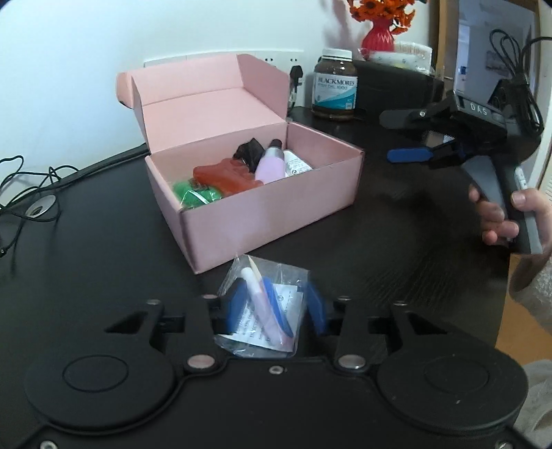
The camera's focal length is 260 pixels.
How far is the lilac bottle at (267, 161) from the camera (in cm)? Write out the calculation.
Real size ≈ 2.8 cm
Endpoints: (258, 163), (284, 159)
Apparent size = √((284 - 258)² + (163 - 159)²) = 26 px
Distance from the camera = focal length × real size / apparent size = 260 × 2.8 / 26 = 28.0 cm
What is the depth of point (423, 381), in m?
0.047
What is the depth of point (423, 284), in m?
0.174
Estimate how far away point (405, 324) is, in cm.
7.4
